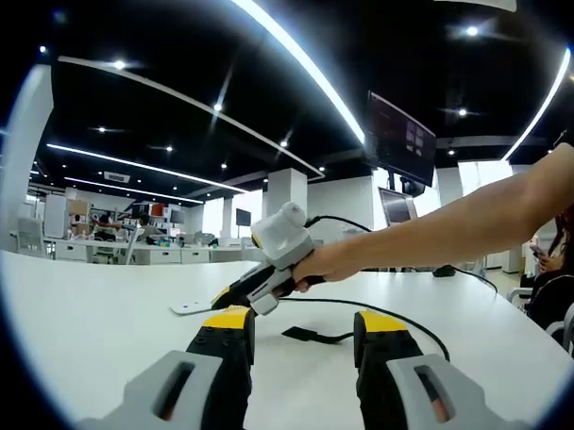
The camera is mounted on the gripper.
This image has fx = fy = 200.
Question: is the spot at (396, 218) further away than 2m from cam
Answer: No

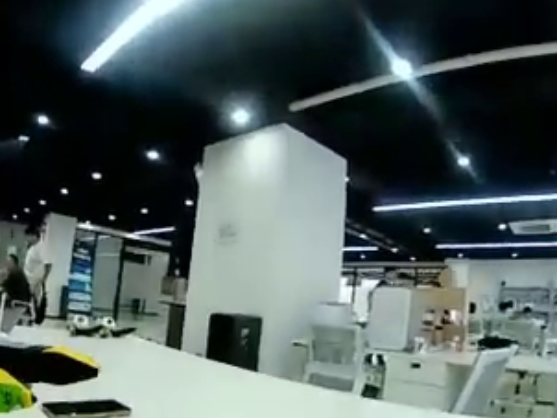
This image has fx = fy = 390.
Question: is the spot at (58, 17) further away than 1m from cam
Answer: Yes

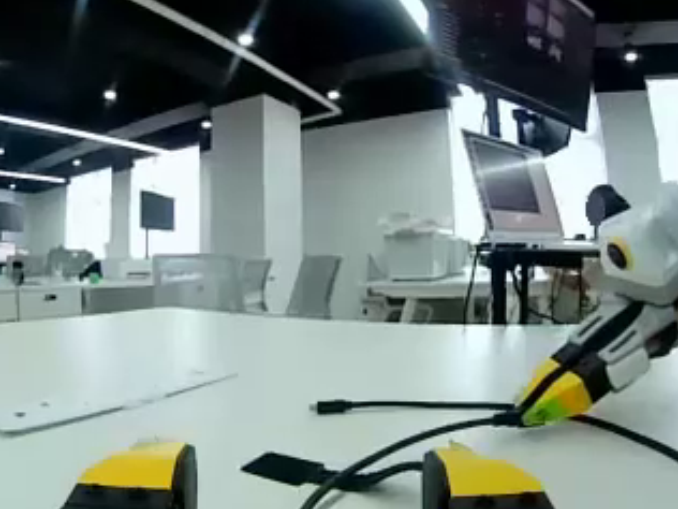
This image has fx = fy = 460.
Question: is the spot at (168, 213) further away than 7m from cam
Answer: No

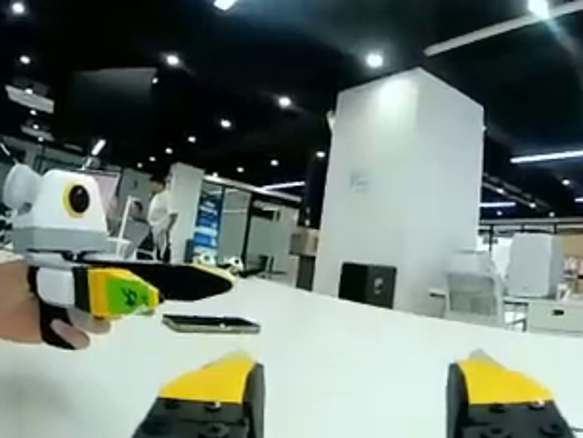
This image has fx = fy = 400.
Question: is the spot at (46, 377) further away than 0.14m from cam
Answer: Yes

